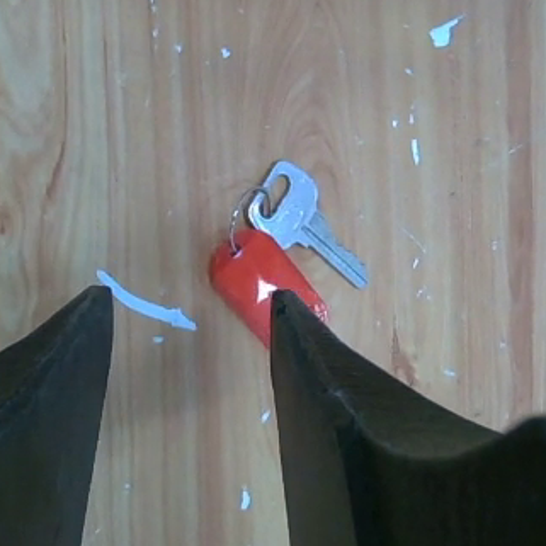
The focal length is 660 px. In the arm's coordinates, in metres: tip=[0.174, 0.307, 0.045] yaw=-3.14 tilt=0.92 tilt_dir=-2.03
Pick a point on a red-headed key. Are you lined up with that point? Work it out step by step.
Red-headed key: pixel (244, 274)
Spot straight below the gripper: (130, 283)
Error right in the picture ≈ 0.032 m
Error up in the picture ≈ 0.001 m
Picture right, in the arm's axes = (cos(yaw), sin(yaw)) = (cos(-3.14), sin(-3.14)) = (-1.000, -0.002)
Picture up, in the arm's axes = (-sin(yaw), cos(yaw)) = (0.002, -1.000)
Move = error right × picture right + error up × picture up = 0.032 × (-1.000, -0.002) + 0.001 × (0.002, -1.000) = (-0.032, -0.001) m
Goal = tip + move = (0.174, 0.307) + (-0.032, -0.001) = (0.142, 0.306) m
Length of the move = √((-0.032)² + (-0.001)²) = 0.032 m
Lined up (within 0.02 m)? 0.032 ≥ 0.02, so no
